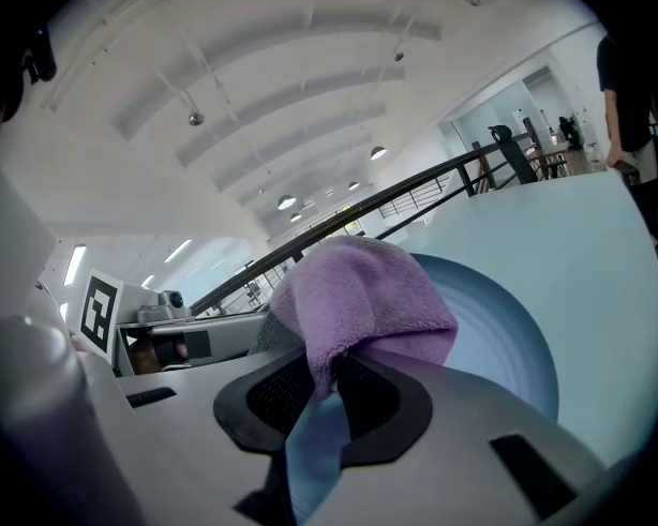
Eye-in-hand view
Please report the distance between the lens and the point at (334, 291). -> It's 0.095 m away.
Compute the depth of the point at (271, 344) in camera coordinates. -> Maybe 0.107 m.
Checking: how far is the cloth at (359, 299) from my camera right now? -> Approximately 0.095 m.
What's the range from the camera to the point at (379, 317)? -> Close to 0.098 m.
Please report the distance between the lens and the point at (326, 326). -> Looks like 0.087 m.
